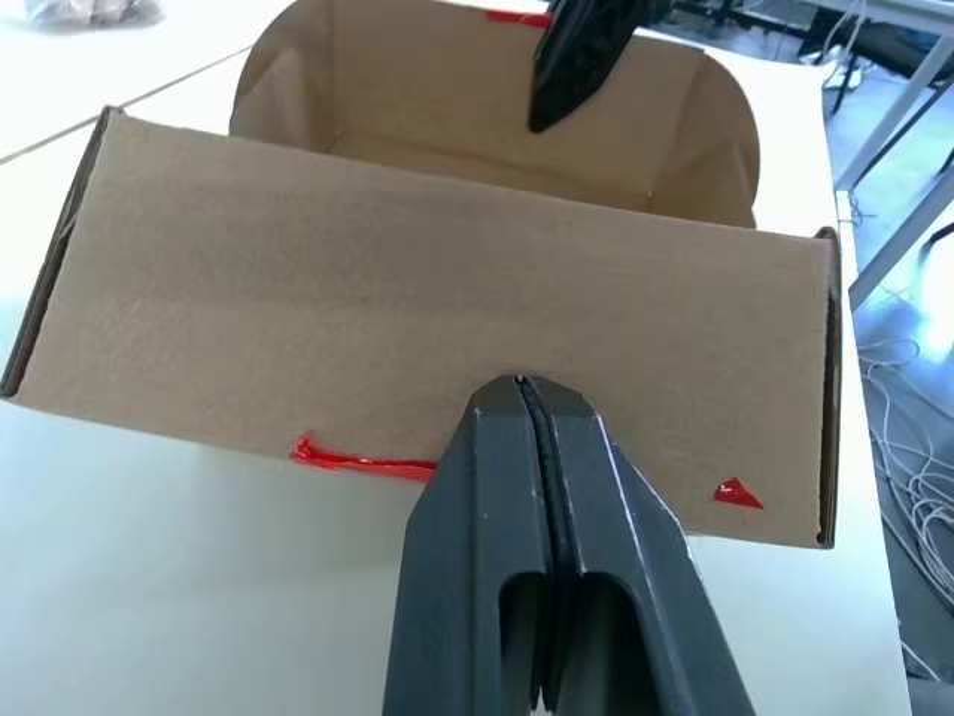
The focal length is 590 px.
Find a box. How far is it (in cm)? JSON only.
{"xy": [243, 294], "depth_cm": 10.5}
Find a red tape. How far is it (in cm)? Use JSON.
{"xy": [306, 454], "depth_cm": 10.1}
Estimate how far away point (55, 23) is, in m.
0.400
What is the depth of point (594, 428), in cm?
7.4
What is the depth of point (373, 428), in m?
0.101
